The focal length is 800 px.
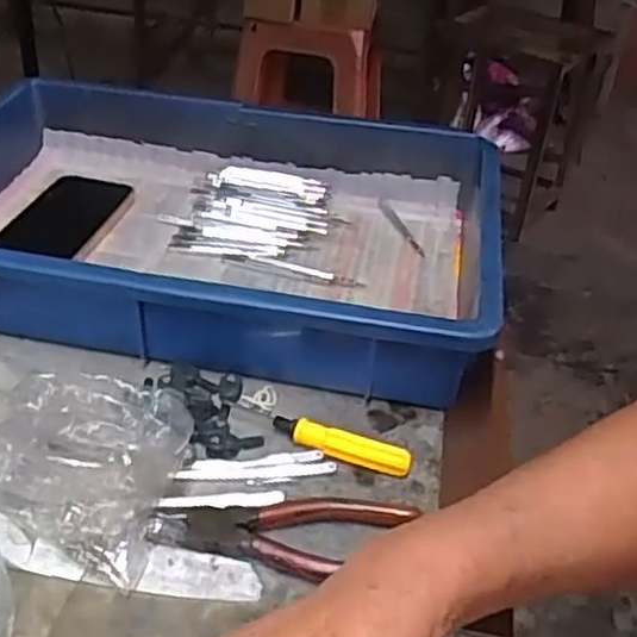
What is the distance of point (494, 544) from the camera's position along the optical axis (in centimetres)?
31.1

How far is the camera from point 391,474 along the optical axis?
1.531 feet

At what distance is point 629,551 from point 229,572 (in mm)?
190

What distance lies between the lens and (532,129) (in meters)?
2.076

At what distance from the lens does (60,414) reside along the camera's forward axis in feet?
1.441

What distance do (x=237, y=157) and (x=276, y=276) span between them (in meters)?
0.155

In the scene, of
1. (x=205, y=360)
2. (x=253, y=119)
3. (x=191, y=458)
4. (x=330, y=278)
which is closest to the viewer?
(x=191, y=458)

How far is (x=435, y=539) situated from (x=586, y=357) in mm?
1297

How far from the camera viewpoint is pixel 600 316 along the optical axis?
1648 mm

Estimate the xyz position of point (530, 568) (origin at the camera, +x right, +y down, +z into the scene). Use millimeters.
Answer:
(81, 95, 318)

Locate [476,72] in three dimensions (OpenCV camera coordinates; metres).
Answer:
(0.391, -0.609, 1.971)

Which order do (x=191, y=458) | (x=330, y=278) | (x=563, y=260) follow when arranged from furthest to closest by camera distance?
(x=563, y=260) > (x=330, y=278) > (x=191, y=458)

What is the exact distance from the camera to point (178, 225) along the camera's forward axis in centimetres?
65.2

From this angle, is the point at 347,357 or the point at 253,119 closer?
the point at 347,357

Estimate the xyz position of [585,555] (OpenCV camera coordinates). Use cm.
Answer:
(10.5, 9.3, 32.9)

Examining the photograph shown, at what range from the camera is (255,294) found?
472 mm

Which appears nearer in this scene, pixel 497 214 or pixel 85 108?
pixel 497 214

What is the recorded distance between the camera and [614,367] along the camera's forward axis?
59.19 inches

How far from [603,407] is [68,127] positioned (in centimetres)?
105.5

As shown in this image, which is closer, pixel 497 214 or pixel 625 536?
pixel 625 536

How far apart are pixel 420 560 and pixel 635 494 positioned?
0.318ft

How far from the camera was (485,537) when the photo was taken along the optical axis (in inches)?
12.24

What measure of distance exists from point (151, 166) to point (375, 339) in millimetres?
354
